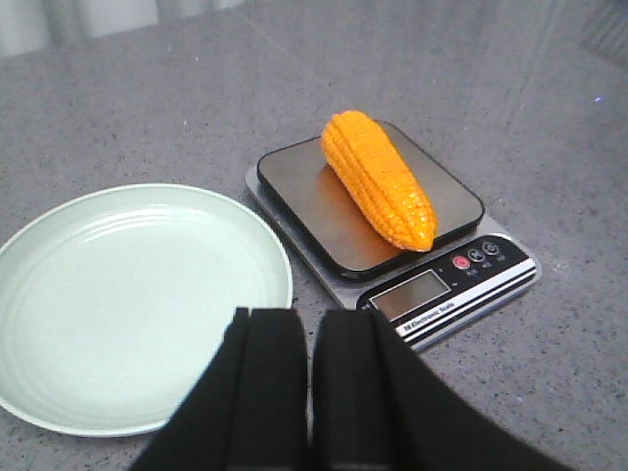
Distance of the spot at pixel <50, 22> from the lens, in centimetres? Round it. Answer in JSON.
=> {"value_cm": 62}
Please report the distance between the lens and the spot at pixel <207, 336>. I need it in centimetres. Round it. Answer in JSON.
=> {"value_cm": 36}
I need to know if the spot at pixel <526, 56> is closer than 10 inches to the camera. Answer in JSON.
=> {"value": false}
